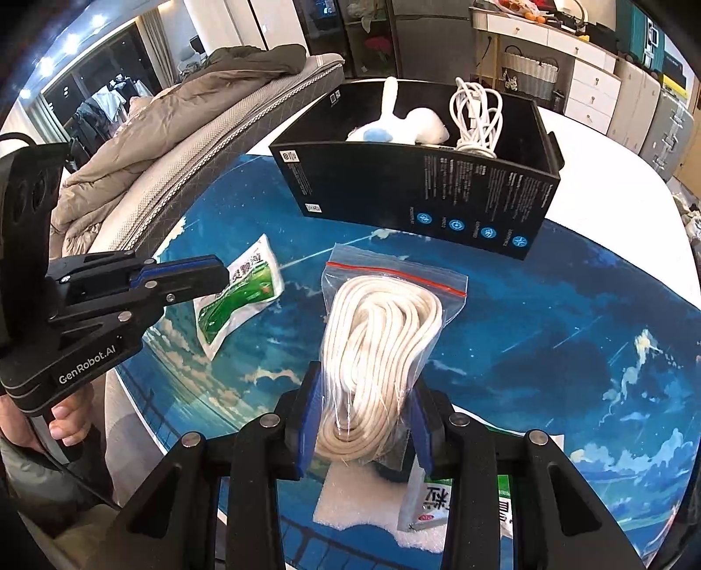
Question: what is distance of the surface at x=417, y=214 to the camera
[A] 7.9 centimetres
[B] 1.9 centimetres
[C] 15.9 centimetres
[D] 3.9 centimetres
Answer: C

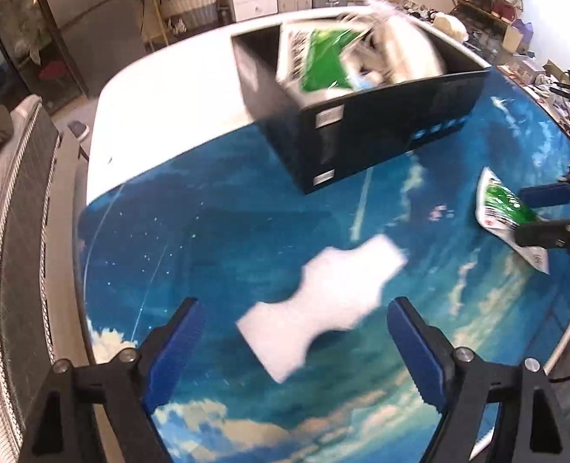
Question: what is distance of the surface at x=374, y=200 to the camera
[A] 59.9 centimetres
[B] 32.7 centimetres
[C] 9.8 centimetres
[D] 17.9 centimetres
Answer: D

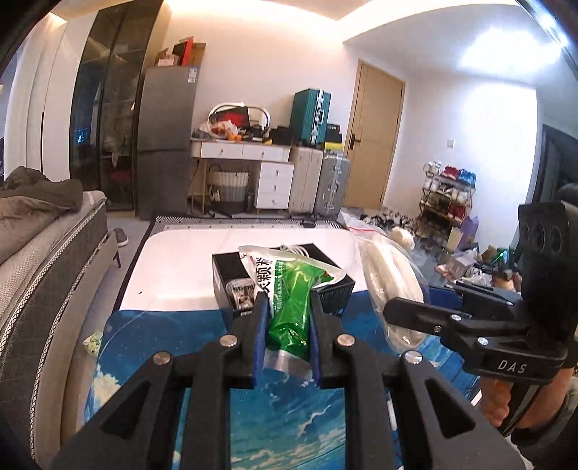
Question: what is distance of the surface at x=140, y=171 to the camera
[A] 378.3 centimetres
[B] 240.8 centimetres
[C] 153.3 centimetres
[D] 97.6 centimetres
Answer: C

